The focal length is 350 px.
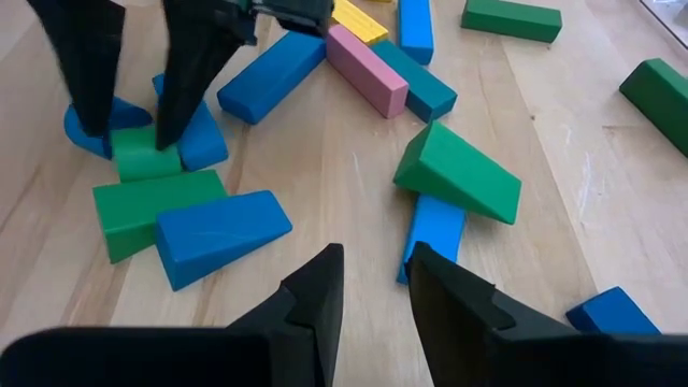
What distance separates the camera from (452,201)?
17.8cm

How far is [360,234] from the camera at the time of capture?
18.6cm

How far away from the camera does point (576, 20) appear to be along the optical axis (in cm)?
30.0

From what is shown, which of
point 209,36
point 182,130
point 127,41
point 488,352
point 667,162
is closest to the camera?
point 488,352

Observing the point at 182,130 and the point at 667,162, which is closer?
the point at 182,130

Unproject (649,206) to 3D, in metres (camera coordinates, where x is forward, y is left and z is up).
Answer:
(0.200, -0.177, -0.006)

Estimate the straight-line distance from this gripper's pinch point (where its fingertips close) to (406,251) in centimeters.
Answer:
6.2

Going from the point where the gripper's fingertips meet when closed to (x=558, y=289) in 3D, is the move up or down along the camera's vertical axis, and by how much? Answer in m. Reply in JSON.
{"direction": "down", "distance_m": 0.028}

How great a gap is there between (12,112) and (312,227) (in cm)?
21.5

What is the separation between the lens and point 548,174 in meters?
0.210

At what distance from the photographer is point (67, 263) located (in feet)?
0.563

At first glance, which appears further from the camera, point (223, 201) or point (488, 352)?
point (223, 201)

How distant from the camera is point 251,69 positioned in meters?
0.230

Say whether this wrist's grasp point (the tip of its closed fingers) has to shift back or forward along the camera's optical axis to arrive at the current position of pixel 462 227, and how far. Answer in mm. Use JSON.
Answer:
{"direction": "forward", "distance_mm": 67}

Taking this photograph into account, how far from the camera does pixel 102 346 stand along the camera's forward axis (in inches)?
1.36

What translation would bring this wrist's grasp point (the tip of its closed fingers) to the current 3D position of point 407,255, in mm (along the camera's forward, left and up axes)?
(58, -19, -10)

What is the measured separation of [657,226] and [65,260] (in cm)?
31.7

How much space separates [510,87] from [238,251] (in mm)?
218

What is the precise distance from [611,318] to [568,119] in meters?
0.140

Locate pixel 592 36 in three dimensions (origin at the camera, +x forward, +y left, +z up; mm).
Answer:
(289, -207, 135)

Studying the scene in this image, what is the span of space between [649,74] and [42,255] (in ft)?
1.240

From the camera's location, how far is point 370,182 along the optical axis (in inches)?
8.02

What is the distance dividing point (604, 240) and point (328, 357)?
0.185 metres

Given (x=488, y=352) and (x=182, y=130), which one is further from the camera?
(x=182, y=130)

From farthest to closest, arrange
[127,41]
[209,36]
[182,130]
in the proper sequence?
[127,41]
[182,130]
[209,36]

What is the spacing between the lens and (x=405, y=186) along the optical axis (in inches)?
7.18

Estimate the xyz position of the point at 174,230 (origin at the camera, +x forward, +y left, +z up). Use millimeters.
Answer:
(159, 79, -16)
